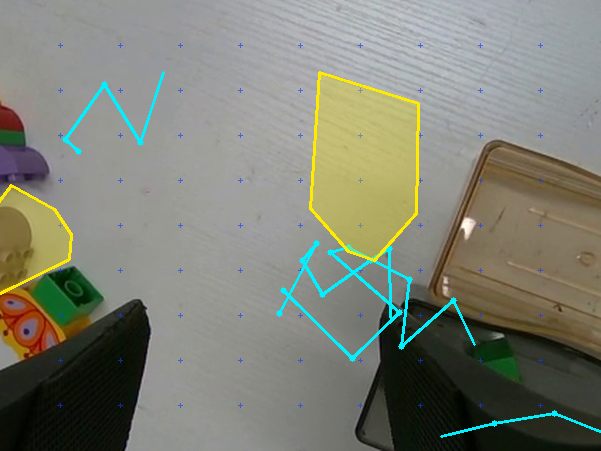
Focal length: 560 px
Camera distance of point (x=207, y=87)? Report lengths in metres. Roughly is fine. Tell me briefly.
Roughly 0.35 m from the viewpoint.
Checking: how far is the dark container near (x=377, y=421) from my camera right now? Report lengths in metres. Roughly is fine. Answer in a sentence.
That's 0.28 m.
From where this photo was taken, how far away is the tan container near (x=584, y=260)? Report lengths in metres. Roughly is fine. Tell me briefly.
Roughly 0.31 m.
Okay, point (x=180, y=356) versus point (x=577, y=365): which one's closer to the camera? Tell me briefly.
Closer: point (x=577, y=365)
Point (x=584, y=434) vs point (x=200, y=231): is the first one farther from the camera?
No
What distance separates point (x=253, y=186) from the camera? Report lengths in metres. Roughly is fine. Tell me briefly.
Depth: 0.35 m.
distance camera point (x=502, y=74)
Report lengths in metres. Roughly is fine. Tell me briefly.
About 0.31 m from the camera.
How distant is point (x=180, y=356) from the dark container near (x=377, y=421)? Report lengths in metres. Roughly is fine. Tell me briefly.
Close to 0.15 m.
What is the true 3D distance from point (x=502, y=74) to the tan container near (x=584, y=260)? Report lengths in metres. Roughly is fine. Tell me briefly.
0.11 m
